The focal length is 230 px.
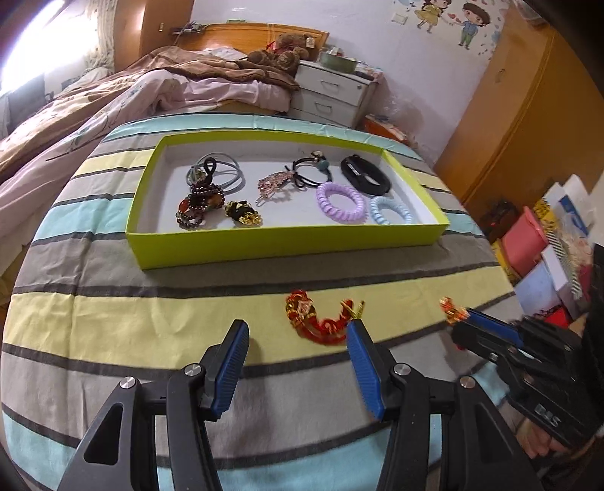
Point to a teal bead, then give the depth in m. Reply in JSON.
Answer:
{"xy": [323, 165], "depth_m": 0.245}

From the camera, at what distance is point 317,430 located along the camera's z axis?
104 mm

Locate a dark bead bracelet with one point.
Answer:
(198, 206)

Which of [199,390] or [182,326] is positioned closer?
[199,390]

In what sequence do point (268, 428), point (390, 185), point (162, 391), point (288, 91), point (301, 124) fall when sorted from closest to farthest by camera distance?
1. point (162, 391)
2. point (268, 428)
3. point (390, 185)
4. point (301, 124)
5. point (288, 91)

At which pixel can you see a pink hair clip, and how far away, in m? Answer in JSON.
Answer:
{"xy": [274, 183], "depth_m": 0.209}

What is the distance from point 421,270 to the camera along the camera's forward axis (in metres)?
0.198

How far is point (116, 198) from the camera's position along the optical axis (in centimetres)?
16.0

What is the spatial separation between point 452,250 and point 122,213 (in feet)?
1.128

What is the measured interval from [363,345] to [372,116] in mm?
1584

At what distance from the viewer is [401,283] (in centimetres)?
18.2

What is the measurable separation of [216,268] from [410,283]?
0.515 feet

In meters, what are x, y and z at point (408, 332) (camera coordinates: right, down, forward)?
(0.082, 0.051, 0.155)

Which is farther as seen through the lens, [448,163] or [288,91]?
[448,163]

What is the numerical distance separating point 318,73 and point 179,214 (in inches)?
48.33

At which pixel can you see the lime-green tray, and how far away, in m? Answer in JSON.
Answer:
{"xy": [287, 245], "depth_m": 0.156}

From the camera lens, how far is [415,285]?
18.5cm

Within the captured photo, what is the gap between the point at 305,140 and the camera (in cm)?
24.6

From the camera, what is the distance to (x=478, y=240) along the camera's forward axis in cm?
26.8

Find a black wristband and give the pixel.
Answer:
(364, 175)

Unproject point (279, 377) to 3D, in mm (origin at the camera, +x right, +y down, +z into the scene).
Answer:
(-11, 63, 118)

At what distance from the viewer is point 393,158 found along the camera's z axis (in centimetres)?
26.4

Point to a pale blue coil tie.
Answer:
(391, 211)
